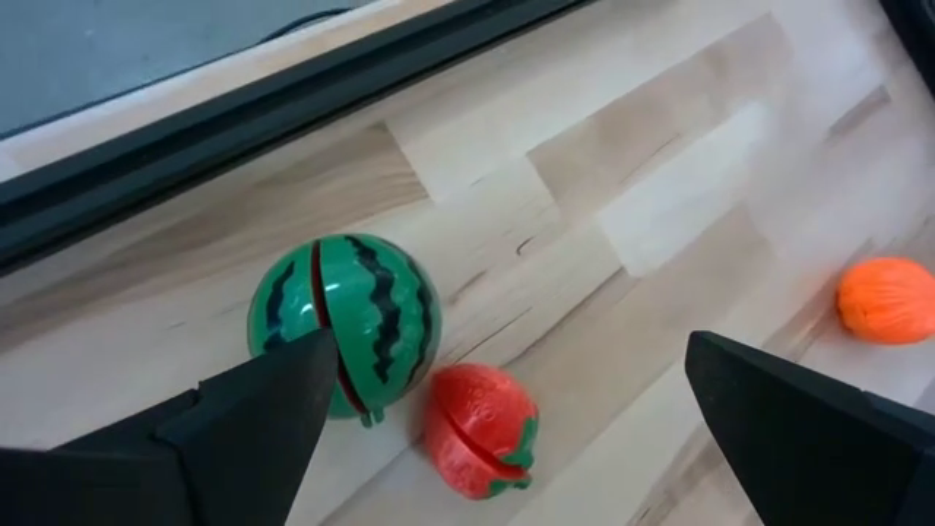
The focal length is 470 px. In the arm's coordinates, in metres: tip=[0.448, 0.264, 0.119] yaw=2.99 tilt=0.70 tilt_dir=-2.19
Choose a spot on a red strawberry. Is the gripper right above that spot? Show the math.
Red strawberry: pixel (479, 428)
Going straight down, the gripper lands at: (436, 365)
Offset right in the picture ≈ 0.016 m
Offset up in the picture ≈ -0.022 m
Picture right, in the arm's axes = (cos(yaw), sin(yaw)) = (cos(2.99), sin(2.99)) = (-0.989, 0.151)
Picture up, in the arm's axes = (-sin(yaw), cos(yaw)) = (-0.151, -0.989)
Move = offset right × picture right + offset up × picture up = 0.016 × (-0.989, 0.151) + (-0.022) × (-0.151, -0.989) = (-0.013, 0.024) m
New position = tip + move = (0.448, 0.264) + (-0.013, 0.024) = (0.435, 0.288) m
Distance to move = √((-0.013)² + 0.024²) = 0.027 m
Lined up (within 0.02 m)? 0.027 ≥ 0.02, so no
